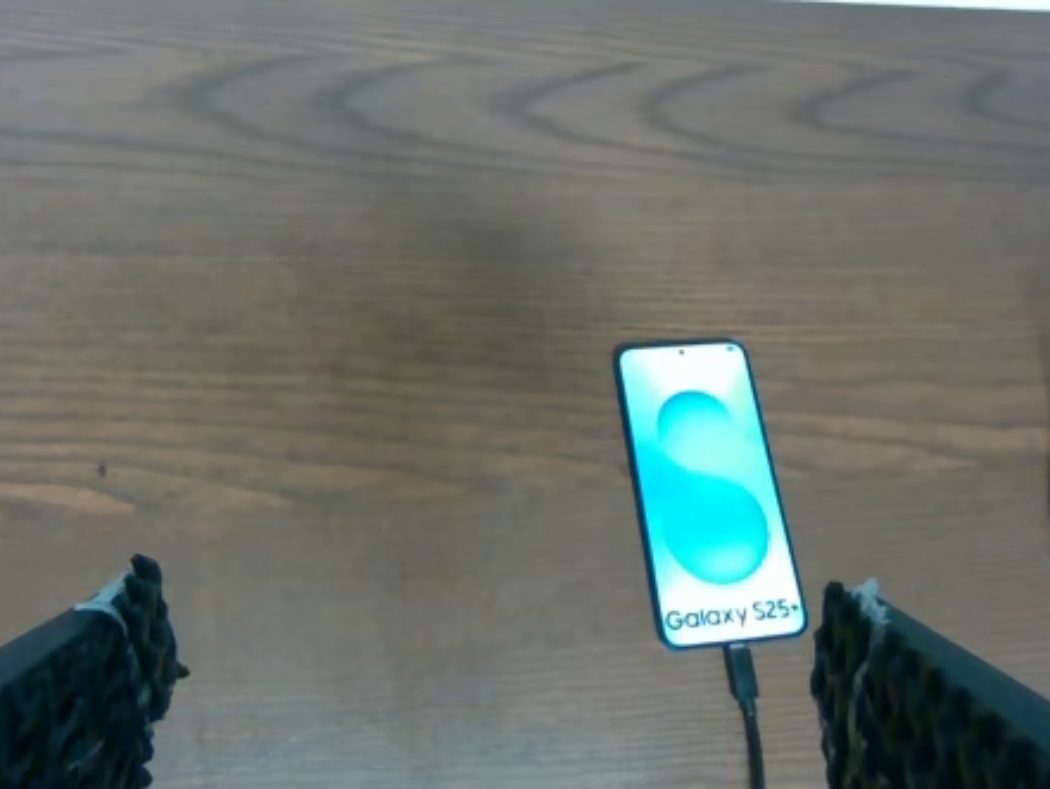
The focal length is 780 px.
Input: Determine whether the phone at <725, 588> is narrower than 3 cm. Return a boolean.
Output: False
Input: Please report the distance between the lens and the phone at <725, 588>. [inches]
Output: 14.9 in.
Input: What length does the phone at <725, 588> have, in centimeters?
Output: 15.6 cm.
